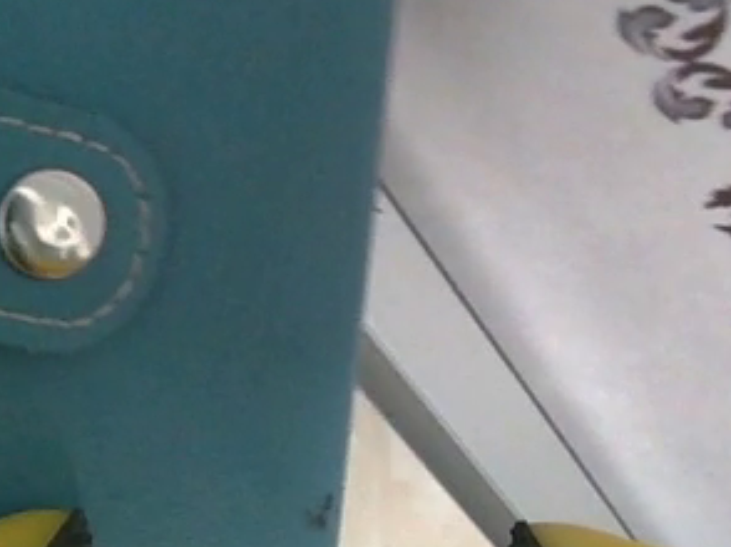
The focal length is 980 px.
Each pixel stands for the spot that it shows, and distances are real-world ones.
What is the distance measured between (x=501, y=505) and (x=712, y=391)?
0.04 metres

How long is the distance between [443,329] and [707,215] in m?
0.04

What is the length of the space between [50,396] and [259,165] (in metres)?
0.03

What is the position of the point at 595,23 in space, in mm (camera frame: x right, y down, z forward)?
(30, -33, 129)

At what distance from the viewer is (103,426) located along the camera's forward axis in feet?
0.29

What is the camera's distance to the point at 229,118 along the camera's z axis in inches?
3.71

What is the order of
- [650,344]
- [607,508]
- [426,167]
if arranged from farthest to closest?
[607,508], [650,344], [426,167]

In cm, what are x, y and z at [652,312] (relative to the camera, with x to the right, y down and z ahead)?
(4.9, 0.6, 17.1)

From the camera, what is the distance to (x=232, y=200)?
0.10 m

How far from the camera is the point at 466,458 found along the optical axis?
172 mm

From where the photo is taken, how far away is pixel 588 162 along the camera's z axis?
0.490 ft

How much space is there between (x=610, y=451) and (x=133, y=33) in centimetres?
13.8

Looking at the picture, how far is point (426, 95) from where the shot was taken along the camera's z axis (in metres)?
0.15

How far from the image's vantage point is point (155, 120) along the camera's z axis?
0.294 feet

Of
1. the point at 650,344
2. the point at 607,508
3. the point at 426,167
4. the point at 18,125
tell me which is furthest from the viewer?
the point at 607,508

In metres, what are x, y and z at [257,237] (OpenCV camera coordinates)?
(-0.011, -0.004, 0.097)

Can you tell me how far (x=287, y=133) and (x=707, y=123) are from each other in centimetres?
6.5

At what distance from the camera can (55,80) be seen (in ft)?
0.28

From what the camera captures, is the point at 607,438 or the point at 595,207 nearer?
the point at 595,207

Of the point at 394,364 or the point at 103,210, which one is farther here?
the point at 394,364

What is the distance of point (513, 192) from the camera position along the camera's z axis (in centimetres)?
15.7

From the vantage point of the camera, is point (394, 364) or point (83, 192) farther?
point (394, 364)

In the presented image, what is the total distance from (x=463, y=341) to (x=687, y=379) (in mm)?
44
